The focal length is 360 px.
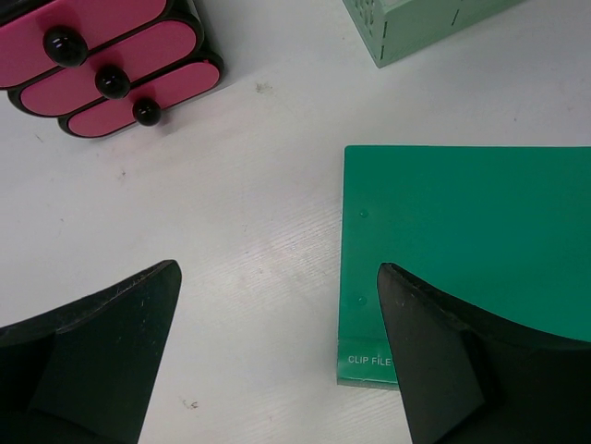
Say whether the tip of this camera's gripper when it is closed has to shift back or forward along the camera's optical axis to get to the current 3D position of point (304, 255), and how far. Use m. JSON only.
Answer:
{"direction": "forward", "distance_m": 0.232}

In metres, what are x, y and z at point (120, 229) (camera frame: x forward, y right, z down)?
(0.420, -0.200, 0.003)

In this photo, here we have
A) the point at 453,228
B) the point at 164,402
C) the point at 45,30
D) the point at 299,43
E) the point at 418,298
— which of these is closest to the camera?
the point at 418,298

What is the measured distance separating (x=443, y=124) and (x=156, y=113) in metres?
0.308

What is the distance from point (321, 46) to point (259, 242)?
0.766 ft

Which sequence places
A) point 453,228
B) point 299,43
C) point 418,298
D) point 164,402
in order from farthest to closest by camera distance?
point 299,43
point 164,402
point 453,228
point 418,298

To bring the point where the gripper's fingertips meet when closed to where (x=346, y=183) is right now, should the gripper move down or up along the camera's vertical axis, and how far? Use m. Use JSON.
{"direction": "up", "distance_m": 0.063}

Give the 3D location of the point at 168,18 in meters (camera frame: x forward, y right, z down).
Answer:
(0.310, -0.107, -0.181)

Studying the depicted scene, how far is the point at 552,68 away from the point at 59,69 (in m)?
0.476

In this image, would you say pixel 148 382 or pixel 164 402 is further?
pixel 164 402

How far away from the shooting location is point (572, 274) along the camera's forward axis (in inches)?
13.13

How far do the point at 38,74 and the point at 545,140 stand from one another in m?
0.479

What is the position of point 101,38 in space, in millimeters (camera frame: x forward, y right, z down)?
(299, -160, -159)

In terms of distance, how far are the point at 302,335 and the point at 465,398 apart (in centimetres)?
30.5

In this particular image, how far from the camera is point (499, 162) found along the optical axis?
1.180 feet

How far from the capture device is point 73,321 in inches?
3.28

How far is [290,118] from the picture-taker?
40.4cm

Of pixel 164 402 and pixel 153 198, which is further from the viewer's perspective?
pixel 153 198

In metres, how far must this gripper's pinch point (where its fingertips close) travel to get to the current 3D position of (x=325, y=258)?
0.232

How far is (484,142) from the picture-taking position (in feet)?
1.204

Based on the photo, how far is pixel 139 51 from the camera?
329 mm

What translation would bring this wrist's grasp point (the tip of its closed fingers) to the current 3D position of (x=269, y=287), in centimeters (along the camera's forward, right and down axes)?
(23.4, -1.9, 4.6)

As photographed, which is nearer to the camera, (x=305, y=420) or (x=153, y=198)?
(x=305, y=420)

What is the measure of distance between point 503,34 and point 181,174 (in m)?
0.382

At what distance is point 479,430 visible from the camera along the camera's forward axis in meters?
0.074

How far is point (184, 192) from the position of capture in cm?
41.3

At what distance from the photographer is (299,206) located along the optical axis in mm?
389
